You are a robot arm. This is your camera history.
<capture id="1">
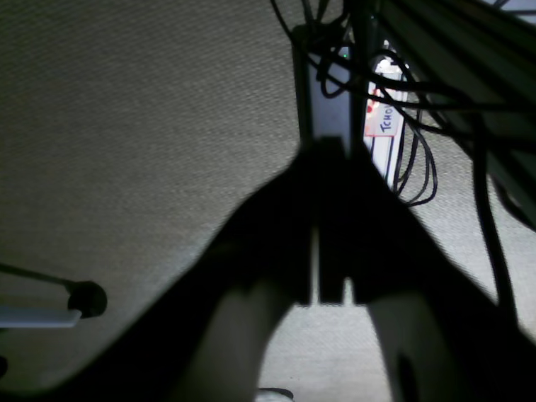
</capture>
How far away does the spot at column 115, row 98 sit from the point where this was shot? 64.5 cm or so.
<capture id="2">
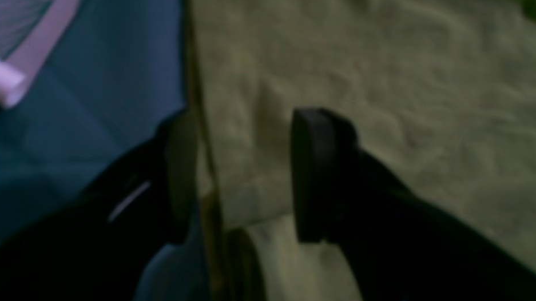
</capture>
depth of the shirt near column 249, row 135 It's 15.6 cm away.
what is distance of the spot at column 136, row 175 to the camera It's about 7.7 cm away.
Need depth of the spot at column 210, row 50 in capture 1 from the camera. Approximately 58.8 cm.
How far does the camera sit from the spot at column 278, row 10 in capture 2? Looks like 16.7 cm.
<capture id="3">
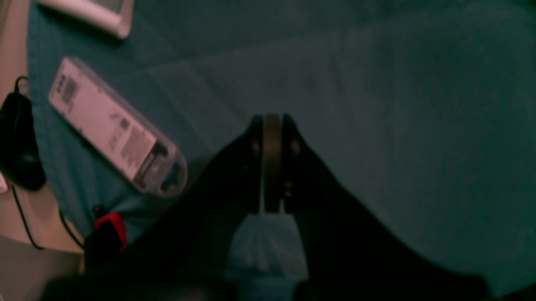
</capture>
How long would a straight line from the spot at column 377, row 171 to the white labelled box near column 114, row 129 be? Roughly 20.0 cm.
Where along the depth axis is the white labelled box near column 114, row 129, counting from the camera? I'd say 18.3 cm.
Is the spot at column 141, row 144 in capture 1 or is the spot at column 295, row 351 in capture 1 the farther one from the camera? The spot at column 295, row 351 in capture 1 is the farther one.
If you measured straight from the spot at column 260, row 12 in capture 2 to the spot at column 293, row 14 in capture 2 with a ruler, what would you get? They're about 1.8 cm apart.
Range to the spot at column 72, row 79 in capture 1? Maybe 63.3 cm.
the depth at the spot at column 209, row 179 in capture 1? It's roughly 71.8 cm from the lens.
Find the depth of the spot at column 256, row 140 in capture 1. About 66.6 cm from the camera.
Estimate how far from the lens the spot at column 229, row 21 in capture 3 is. It's about 15.6 cm away.
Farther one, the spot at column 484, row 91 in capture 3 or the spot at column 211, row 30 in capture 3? The spot at column 211, row 30 in capture 3 is deeper.
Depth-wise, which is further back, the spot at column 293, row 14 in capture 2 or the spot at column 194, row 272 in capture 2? The spot at column 293, row 14 in capture 2 is further.
